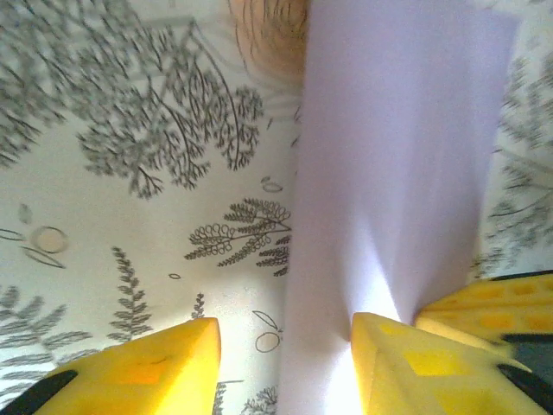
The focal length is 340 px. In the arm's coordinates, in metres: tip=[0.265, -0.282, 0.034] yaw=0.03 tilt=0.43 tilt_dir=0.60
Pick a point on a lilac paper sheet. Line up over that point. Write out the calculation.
Lilac paper sheet: pixel (406, 79)
Spot straight below the gripper: (263, 299)
Offset right in the image: about 0.051 m
Offset up in the image: about 0.070 m
Image right, in the arm's axes = (cos(yaw), sin(yaw)) = (cos(0.03), sin(0.03)) = (1.000, 0.030)
Image up, in the arm's axes = (-sin(yaw), cos(yaw)) = (-0.030, 1.000)
Move = offset right * image right + offset up * image up = 0.051 * (1.000, 0.030) + 0.070 * (-0.030, 1.000) = (0.049, 0.072) m
New position = tip + move = (0.265, -0.282) + (0.049, 0.072) = (0.314, -0.210) m
Length of the move = sqrt(0.049^2 + 0.072^2) = 0.087 m
Lined up before the move (within 0.02 m)? 0.087 >= 0.02, so no
